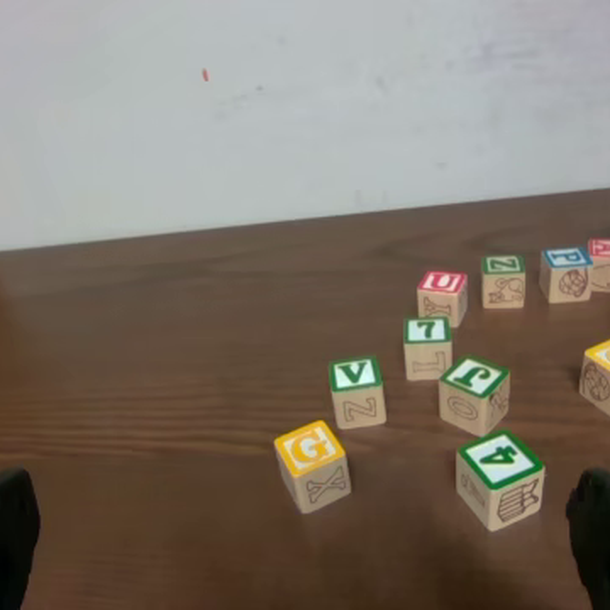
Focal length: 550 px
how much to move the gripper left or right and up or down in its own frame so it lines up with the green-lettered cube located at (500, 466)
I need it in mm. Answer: right 96 / down 110
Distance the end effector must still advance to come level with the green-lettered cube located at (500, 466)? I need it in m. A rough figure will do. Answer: 0.13
